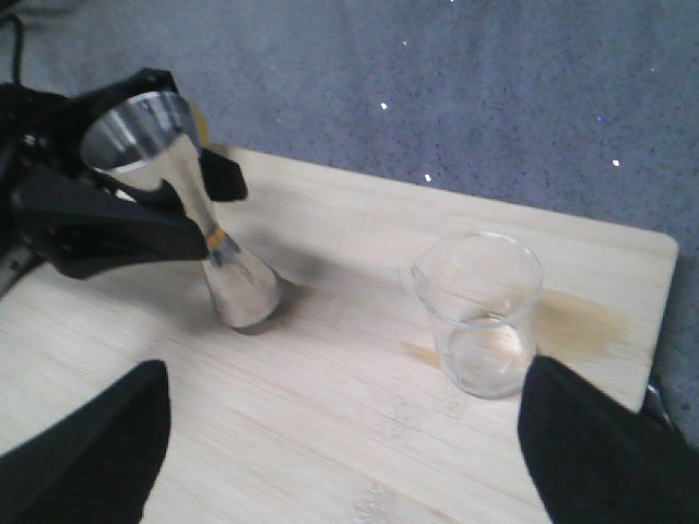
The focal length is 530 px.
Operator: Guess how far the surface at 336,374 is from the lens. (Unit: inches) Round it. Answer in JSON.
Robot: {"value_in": 11}
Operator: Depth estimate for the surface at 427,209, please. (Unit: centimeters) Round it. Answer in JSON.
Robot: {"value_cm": 33}
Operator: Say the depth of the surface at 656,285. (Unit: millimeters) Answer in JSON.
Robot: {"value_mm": 260}
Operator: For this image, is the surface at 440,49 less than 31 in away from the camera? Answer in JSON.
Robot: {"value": true}
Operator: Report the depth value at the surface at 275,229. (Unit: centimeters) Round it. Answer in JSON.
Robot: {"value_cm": 35}
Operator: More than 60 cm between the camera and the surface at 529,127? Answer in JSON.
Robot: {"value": false}
